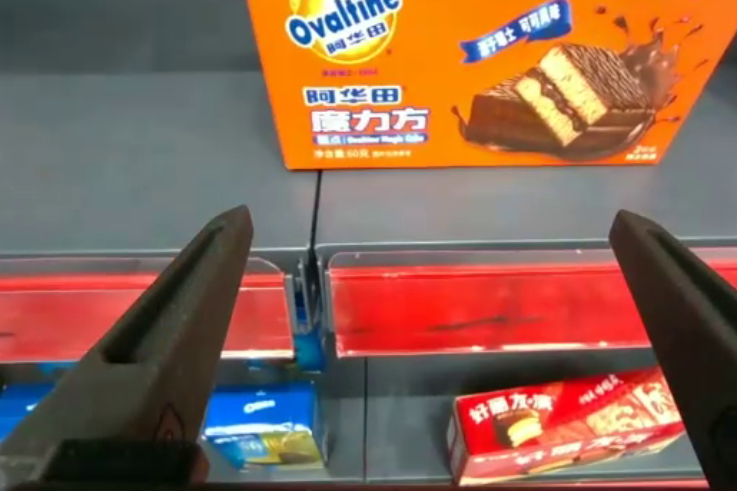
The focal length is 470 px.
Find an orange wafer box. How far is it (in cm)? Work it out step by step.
Pixel: (497, 66)
Edges: (264, 75), (710, 75)
Apparent size = 710 − 264 = 446 px
True size ≈ 17.5 cm
Depth = focal length × true size ÷ apparent size = 470 × 17.5 ÷ 446 = 18.4 cm
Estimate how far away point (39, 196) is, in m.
0.211
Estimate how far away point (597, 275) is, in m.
0.185
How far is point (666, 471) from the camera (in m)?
0.480
